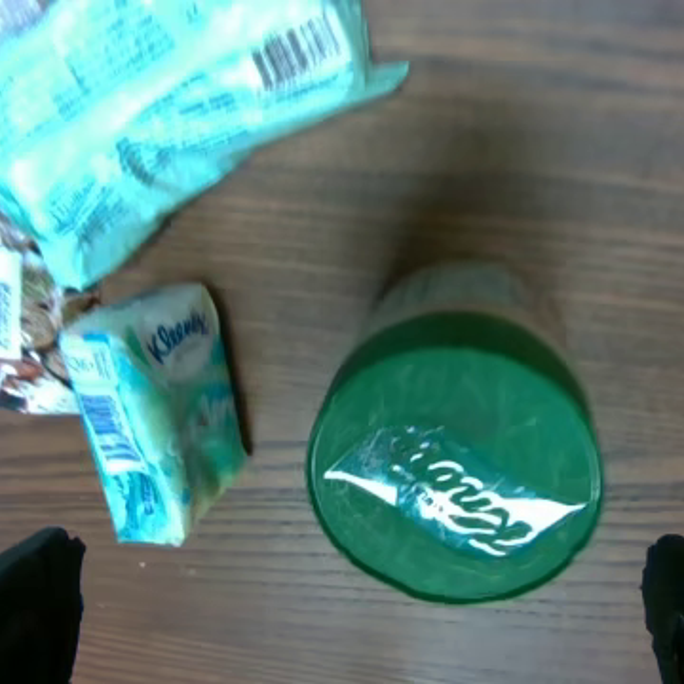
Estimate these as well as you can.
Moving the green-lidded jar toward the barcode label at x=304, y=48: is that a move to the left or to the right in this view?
left
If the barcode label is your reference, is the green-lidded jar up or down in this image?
down
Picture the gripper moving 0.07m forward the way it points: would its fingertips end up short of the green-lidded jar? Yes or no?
no
